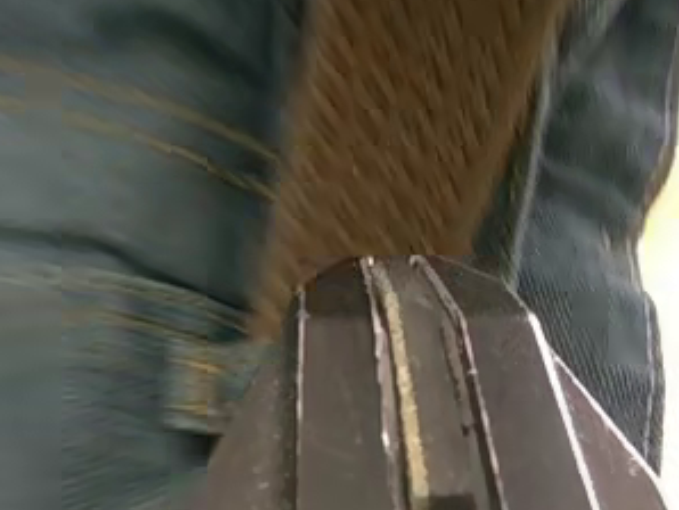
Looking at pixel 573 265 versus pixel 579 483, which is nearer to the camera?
pixel 579 483

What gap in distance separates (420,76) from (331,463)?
0.070 m

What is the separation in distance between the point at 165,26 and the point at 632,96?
0.350ft

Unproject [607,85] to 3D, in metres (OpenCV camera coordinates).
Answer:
(0.061, -0.039, 0.205)

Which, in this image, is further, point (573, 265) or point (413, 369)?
point (573, 265)

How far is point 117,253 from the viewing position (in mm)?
162

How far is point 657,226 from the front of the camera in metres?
0.240

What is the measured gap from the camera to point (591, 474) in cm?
6.0

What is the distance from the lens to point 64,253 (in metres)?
0.160

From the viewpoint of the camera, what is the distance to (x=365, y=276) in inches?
3.20

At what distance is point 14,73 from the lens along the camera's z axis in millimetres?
175

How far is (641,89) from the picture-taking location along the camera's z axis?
0.691ft

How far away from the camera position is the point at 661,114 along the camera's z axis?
0.210 meters

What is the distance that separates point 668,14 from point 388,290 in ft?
0.567

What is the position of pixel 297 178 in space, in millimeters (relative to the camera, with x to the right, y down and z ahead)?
(-5, -9, 109)

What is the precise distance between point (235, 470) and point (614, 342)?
5.37 inches
